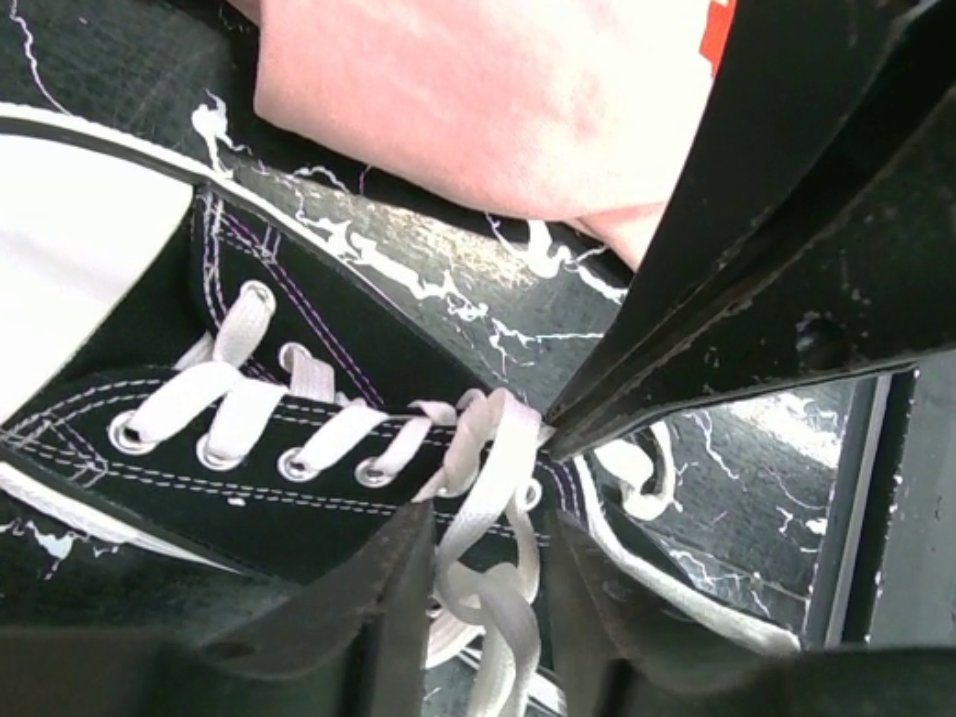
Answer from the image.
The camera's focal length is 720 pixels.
<question>Please say if the black canvas sneaker at column 144, row 352 is on the left or right of the tool.</question>
<answer>left</answer>
<question>Determine if the end effector, advanced 70mm along its pointing direction, would still be short of the pink cloth at column 547, row 103.</question>
<answer>yes</answer>
<question>Left or right: which way must the jaws travel to line up with the pink cloth at column 547, row 103?</question>
<answer>right</answer>
<question>Depth reading at the black canvas sneaker at column 144, row 352?</question>
<answer>148mm</answer>
